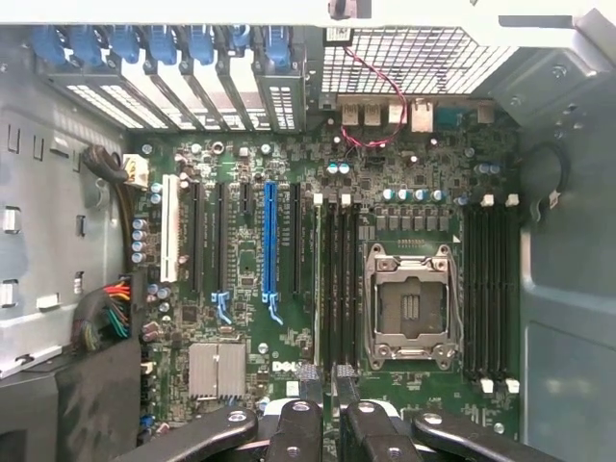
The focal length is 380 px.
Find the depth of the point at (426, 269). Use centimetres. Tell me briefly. About 30.9 cm from the camera.
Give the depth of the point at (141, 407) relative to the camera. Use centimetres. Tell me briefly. 30.5 cm.
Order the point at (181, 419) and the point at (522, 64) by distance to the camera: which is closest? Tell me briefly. The closer one is the point at (522, 64).
